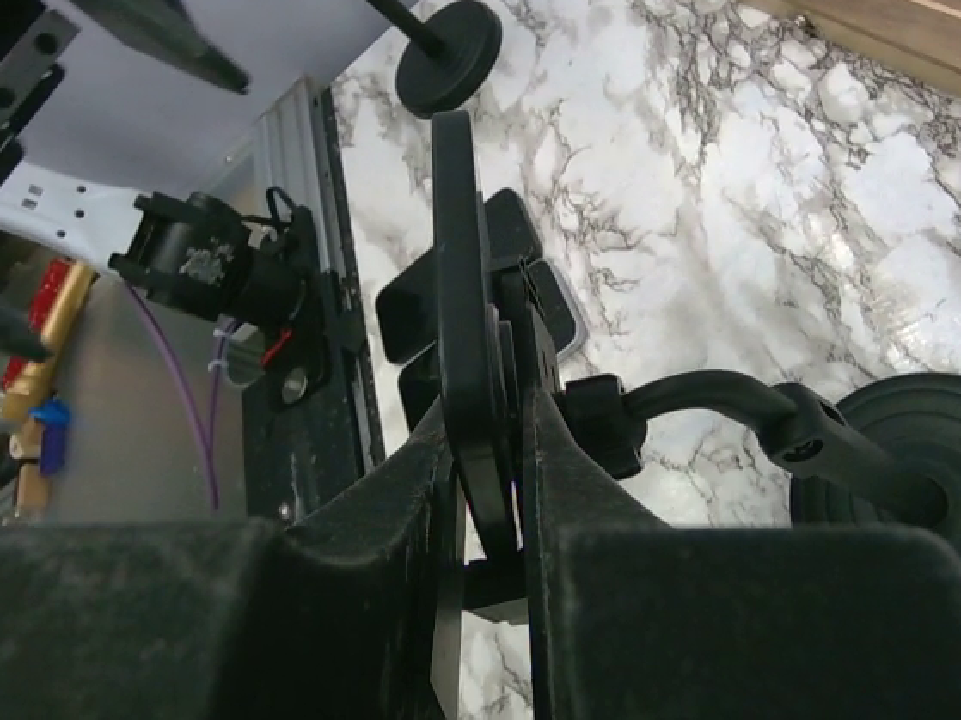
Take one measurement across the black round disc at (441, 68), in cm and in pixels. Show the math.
Physical span ≈ 10.7 cm
Edge pixels: (410, 109), (488, 9)
Span in the image = √((488 - 410)² + (109 - 9)²) = 127 px
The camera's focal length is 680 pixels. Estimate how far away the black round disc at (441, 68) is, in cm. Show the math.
Distance from the camera = focal length · physical span / span in the image = 680 · 10.7 / 127 = 57.3 cm
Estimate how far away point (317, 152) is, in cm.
68.3
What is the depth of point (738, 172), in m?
0.389
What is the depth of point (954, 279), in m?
0.304
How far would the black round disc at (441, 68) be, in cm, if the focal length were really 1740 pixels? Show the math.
Distance from the camera = focal length · physical span / span in the image = 1740 · 10.7 / 127 = 146.6 cm
